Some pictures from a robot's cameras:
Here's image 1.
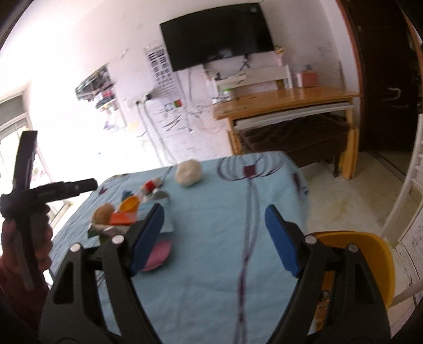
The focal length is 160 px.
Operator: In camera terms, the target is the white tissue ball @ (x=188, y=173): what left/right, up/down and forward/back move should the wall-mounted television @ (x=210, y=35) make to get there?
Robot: Left by 1.9 cm, down by 118.2 cm and back by 78.7 cm
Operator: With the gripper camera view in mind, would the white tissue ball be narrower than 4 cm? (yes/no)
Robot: No
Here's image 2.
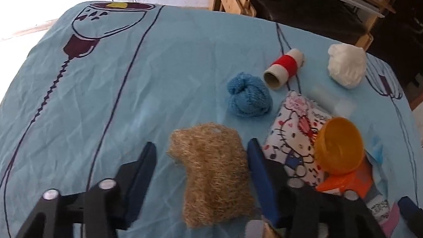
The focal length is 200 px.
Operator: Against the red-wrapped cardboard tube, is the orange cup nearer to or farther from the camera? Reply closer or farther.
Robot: Closer
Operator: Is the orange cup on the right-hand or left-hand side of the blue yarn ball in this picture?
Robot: Right
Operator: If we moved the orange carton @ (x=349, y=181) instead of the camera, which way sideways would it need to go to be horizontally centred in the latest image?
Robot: Left
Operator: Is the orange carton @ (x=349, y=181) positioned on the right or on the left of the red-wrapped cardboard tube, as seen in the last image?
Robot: Right
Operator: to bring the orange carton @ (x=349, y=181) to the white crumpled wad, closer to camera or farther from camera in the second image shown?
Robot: Farther
